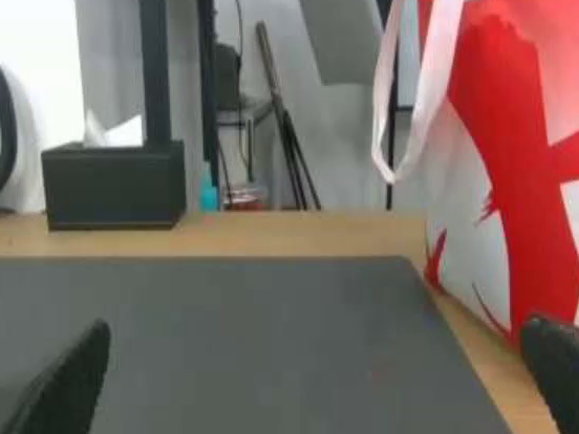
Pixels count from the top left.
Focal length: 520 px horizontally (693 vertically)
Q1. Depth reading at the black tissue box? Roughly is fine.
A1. Approx. 79 cm.

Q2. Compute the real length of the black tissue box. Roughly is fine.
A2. Approx. 21 cm.

